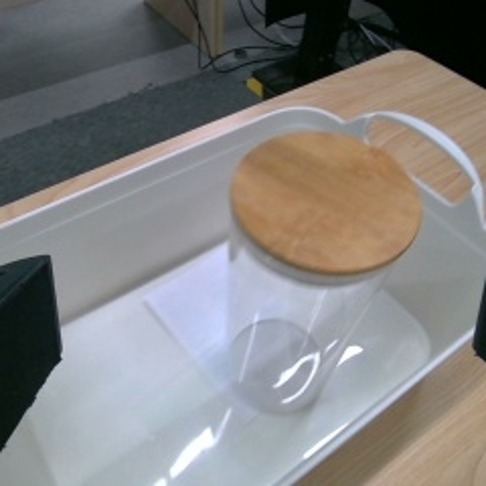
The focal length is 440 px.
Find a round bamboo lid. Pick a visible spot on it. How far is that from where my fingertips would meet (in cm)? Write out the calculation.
Where the fingertips would meet: pixel (256, 272), depth ≈ 11.4 cm
Round bamboo lid: pixel (325, 195), depth ≈ 15.7 cm
Forward = object depth − fingertip depth = 15.7 − 11.4 = 4.3 cm
Right of the fingertips ≈ 2.8 cm
Down from the fingertips ≈ -2.5 cm
Total distance = √(forward² + right² + down²) = √(4.3² + 2.8² + (-2.5)²) = 5.7 cm
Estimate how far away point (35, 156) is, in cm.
128.0
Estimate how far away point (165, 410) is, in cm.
26.0
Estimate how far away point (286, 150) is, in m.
0.171
